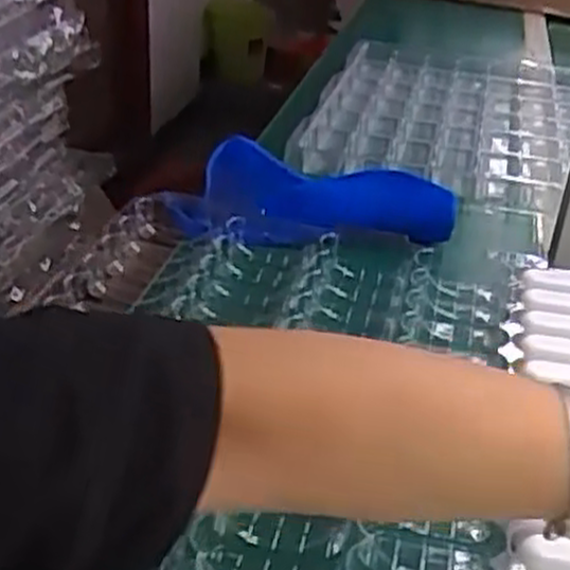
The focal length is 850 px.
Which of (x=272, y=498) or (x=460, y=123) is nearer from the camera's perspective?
(x=272, y=498)

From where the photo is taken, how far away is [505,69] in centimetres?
110.0

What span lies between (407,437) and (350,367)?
3.1 centimetres

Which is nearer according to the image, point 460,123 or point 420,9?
point 460,123

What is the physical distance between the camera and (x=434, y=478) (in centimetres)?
29.4

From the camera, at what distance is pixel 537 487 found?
294 mm

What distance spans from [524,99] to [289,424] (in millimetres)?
859

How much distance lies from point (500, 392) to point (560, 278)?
35.5 centimetres

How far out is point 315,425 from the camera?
0.287 metres

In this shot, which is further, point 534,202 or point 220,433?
point 534,202

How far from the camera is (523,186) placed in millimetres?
812

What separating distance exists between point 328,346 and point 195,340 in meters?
0.047

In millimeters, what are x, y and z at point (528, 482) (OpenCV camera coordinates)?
(86, 70, 293)

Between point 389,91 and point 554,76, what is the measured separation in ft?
0.672

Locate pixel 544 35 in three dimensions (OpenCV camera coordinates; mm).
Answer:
(496, -477, 1621)

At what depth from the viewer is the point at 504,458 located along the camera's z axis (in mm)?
292

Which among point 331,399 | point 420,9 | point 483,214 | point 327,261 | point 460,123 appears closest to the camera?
point 331,399

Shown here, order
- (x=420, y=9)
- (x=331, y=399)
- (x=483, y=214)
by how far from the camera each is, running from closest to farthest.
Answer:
(x=331, y=399), (x=483, y=214), (x=420, y=9)

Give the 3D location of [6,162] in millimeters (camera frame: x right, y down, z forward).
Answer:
(-346, -151, 1093)

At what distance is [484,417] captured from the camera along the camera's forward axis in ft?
0.962

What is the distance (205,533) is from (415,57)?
82.2 centimetres

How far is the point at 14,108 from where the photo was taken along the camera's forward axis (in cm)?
107.4

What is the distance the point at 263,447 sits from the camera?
0.289 metres
